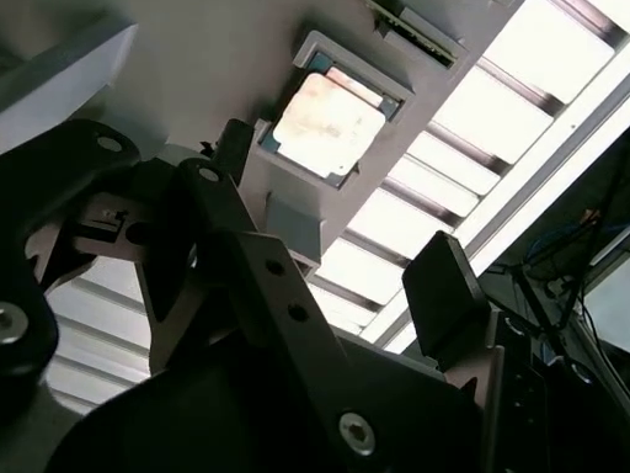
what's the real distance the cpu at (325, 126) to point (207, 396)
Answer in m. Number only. 0.178
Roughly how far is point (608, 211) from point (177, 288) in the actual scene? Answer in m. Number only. 1.255
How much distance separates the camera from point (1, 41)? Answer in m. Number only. 0.220
